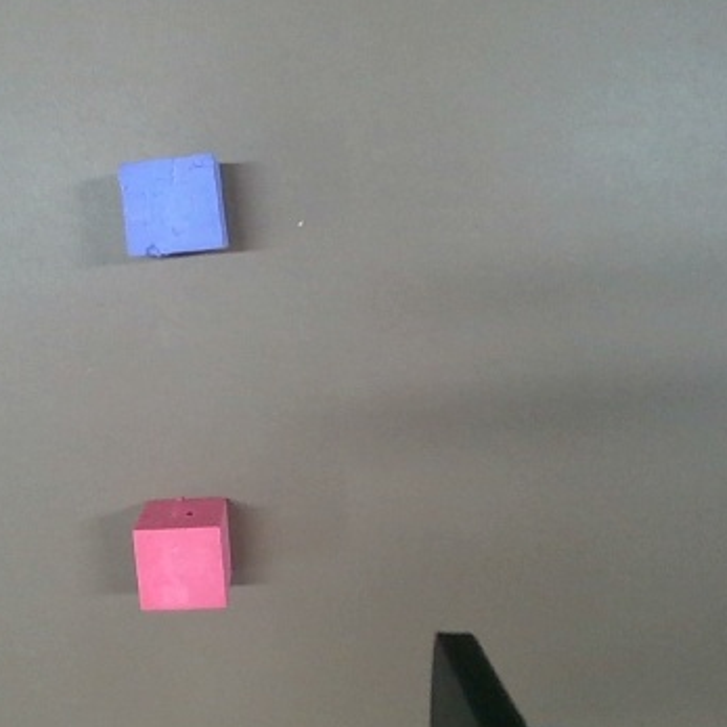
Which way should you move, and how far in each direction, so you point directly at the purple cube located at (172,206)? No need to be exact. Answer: left by 4cm, then up by 14cm
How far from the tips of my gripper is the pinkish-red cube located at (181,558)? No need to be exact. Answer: 39cm
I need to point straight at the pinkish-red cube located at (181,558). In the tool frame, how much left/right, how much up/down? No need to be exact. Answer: left by 3cm, then down by 10cm
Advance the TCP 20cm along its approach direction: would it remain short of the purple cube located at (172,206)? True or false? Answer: true
